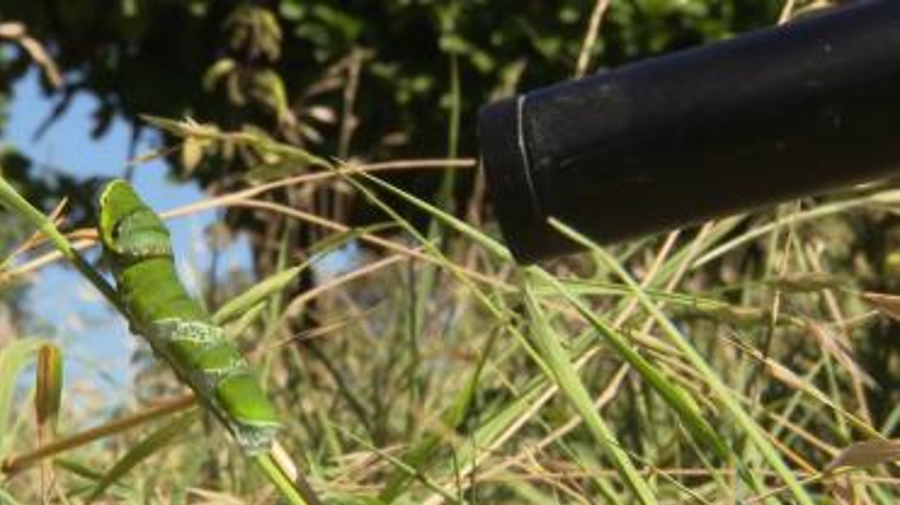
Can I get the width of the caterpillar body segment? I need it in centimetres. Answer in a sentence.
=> From the image, the width of the caterpillar body segment is estimated at 0.9 cm.
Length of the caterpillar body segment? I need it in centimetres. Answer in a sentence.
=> The maximum extent of the caterpillar body segment is roughly 4.2 cm.
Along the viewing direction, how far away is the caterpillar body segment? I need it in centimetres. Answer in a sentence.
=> The caterpillar body segment has a depth from the camera of 36.6 cm.
